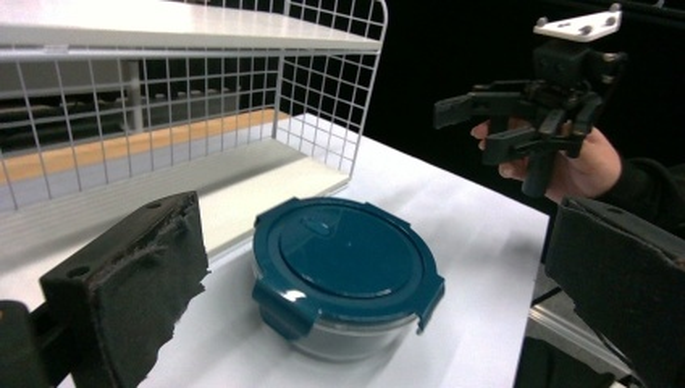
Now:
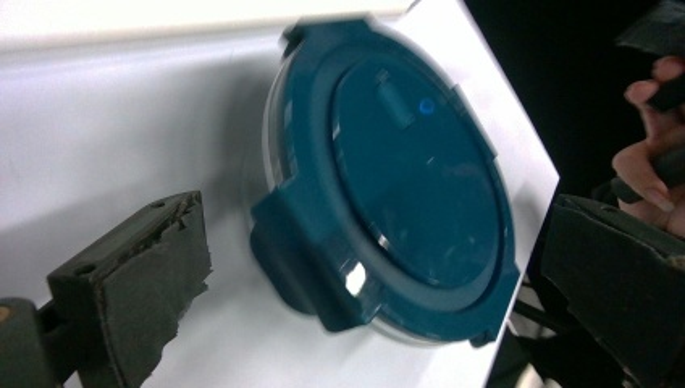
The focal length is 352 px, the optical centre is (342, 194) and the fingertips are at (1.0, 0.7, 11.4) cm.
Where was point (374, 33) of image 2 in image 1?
[301, 202]
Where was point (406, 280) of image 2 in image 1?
[344, 299]
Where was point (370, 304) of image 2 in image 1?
[313, 310]
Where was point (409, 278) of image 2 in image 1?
[346, 298]
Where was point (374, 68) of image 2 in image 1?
[300, 217]
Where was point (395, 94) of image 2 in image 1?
[316, 223]
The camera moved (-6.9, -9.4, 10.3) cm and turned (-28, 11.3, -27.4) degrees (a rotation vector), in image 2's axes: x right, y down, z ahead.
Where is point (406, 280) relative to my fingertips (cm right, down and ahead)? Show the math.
In image 1: (344, 299)
Lens distortion: small
Corrected for the turn = (344, 299) rotated by (28, -11.3, 27.4) degrees = (268, 101)
Shift in y = 101 - 280 = -179 px
Pixels from centre = 101 - 194 = -93 px
Depth = (focal length * move down - pixels from centre * move ahead) / shift = (352 * (-9.4) - (-93) * 10.3) / (-179) = (-3308.8 - (-957.9)) / (-179) = -2350.9 / (-179) = 13.1 cm
Right of the camera = (x - centre x) * depth / focal length = (406 - 342) * 13.1 / 352 = 2.4 cm
Down from the camera = (y - centre y) * depth / focal length = (280 - 194) * 13.1 / 352 = 3.2 cm
Offset = (right, down, depth) - fingertips = (2.4, 3.2, 13.1) - (1.0, 0.7, 11.4) = (1.4, 2.5, 1.7) cm
Between the fingers? no
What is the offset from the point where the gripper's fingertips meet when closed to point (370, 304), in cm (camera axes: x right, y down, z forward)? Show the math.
In image 1: (313, 310)
Lens distortion: small
Corrected for the turn = (313, 310) rotated by (28, -11.3, 27.4) degrees = (234, 96)
Shift in y = 96 - 304 = -208 px
Pixels from centre = 96 - 194 = -98 px
Depth = (focal length * move down - pixels from centre * move ahead) / shift = (352 * (-9.4) - (-98) * 10.3) / (-208) = (-3308.8 - (-1009.4)) / (-208) = -2299.4 / (-208) = 11.1 cm
Right of the camera = (x - centre x) * depth / focal length = (370 - 342) * 11.1 / 352 = 0.9 cm
Down from the camera = (y - centre y) * depth / focal length = (304 - 194) * 11.1 / 352 = 3.5 cm
Offset = (right, down, depth) - fingertips = (0.9, 3.5, 11.1) - (1.0, 0.7, 11.4) = (-0.1, 2.8, -0.3) cm
Between the fingers? no
